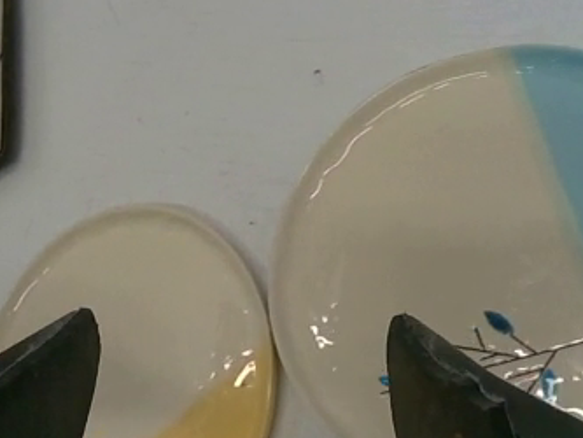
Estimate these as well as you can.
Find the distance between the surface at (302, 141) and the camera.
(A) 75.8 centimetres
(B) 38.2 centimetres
(B) 38.2 centimetres
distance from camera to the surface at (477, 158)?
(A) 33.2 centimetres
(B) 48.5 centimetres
(A) 33.2 centimetres
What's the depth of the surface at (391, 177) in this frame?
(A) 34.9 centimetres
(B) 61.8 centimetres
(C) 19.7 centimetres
(A) 34.9 centimetres
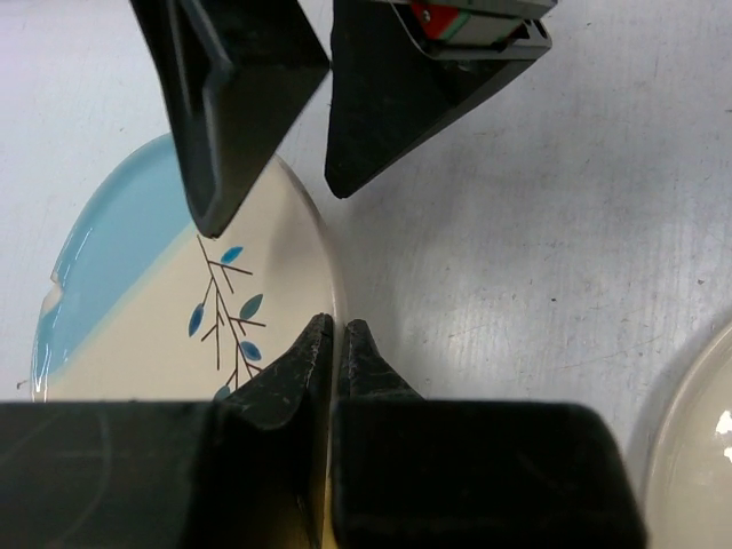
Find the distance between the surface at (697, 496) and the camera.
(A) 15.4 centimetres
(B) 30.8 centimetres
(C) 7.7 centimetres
(A) 15.4 centimetres
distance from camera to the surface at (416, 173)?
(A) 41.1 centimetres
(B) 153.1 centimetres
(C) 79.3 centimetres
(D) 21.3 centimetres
(D) 21.3 centimetres
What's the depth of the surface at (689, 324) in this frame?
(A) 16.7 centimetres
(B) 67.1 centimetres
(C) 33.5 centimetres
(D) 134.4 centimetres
(A) 16.7 centimetres
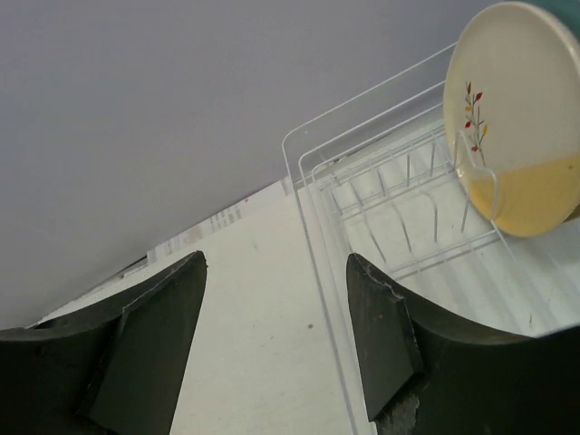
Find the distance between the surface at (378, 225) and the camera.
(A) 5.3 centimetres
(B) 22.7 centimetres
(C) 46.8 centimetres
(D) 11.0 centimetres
(C) 46.8 centimetres
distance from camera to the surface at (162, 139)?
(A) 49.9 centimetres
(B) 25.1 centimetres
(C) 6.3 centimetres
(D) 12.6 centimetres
(A) 49.9 centimetres
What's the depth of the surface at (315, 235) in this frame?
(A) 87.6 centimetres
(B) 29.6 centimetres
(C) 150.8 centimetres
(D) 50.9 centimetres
(D) 50.9 centimetres
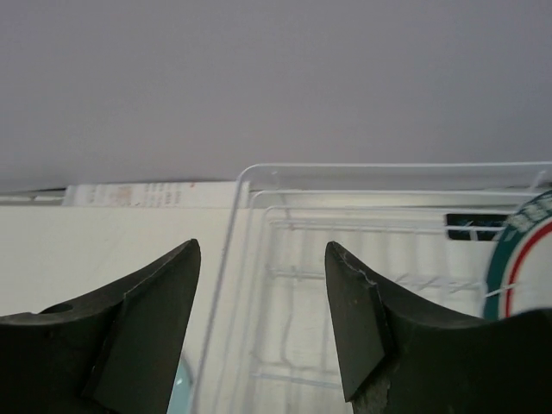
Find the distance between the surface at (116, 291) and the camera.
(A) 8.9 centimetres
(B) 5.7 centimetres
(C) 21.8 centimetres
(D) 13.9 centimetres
(A) 8.9 centimetres
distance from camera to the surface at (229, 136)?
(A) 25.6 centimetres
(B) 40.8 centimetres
(B) 40.8 centimetres
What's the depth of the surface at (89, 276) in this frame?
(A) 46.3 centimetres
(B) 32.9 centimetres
(A) 46.3 centimetres
